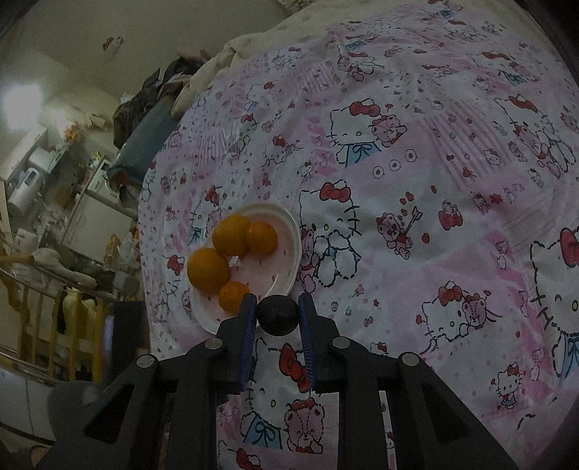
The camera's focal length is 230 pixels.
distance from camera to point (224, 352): 7.1 cm
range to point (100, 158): 209.9 cm
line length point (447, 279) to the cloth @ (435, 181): 10.2 cm
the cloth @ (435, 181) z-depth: 20.2 cm
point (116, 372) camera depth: 10.1 cm
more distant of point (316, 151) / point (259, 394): point (316, 151)
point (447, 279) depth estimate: 16.9 cm
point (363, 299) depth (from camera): 20.2 cm
